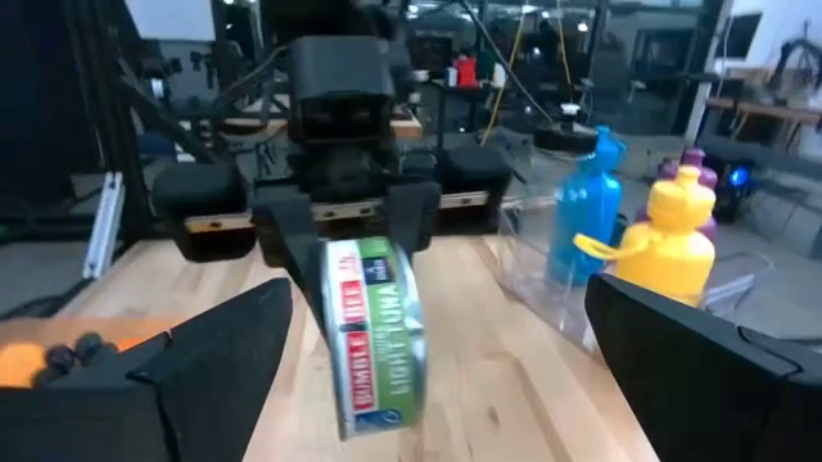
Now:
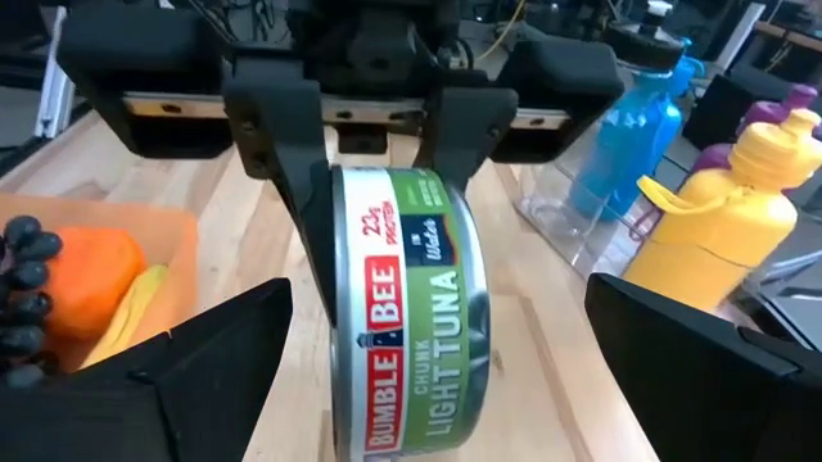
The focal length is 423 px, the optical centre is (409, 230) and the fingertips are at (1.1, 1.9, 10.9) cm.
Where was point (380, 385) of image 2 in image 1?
[356, 356]
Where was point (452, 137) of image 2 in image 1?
[398, 217]
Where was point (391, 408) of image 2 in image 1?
[365, 372]
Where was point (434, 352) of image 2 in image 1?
[387, 332]
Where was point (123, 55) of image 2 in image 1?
[189, 197]
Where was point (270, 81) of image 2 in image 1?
[278, 197]
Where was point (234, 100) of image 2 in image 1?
[257, 211]
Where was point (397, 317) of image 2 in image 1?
[362, 313]
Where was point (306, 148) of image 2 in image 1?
[304, 235]
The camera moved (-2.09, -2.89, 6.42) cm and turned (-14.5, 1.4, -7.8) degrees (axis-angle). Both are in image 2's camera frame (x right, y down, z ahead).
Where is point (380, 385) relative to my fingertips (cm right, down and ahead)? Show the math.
Match in image 1: (356, 356)
Lens distortion: small
With the camera's turn undone = (356, 356) rotated by (14.5, -1.4, 7.8) degrees = (339, 237)
Shift in y = 237 - 385 = -148 px
Pixels from centre = 237 - 230 = 7 px
Depth = (focal length · move down - pixels from centre · move ahead) / shift = (423 · (-2.89) - 7 · 6.42) / (-148) = (-1222.47 - 44.94) / (-148) = -1267.41 / (-148) = 8.6 cm
Right of the camera = (x - centre x) · depth / focal length = (380 - 409) · 8.6 / 423 = -0.6 cm
Down from the camera = (y - centre y) · depth / focal length = (385 - 230) · 8.6 / 423 = 3.2 cm
Offset = (right, down, depth) - fingertips = (-0.6, 3.2, 8.6) - (1.1, 1.9, 10.9) = (-1.7, 1.3, -2.3) cm
Between the fingers? maybe
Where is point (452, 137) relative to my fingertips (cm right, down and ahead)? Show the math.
Match in image 1: (398, 217)
Lens distortion: small
With the camera's turn undone = (398, 217) rotated by (14.5, -1.4, 7.8) degrees = (396, 105)
Shift in x = 396 - 452 = -56 px
Pixels from centre = 396 - 409 = -13 px
Depth = (focal length · move right - pixels from centre · move ahead) / shift = (423 · (-2.09) - (-13) · 6.42) / (-56) = (-884.07 - (-83.46)) / (-56) = -800.61 / (-56) = 14.3 cm
Right of the camera = (x - centre x) · depth / focal length = (452 - 409) · 14.3 / 423 = 1.5 cm
Down from the camera = (y - centre y) · depth / focal length = (137 - 230) · 14.3 / 423 = -3.1 cm
Offset = (right, down, depth) - fingertips = (1.5, -3.1, 14.3) - (1.1, 1.9, 10.9) = (0.4, -5.0, 3.4) cm
Between the fingers? no
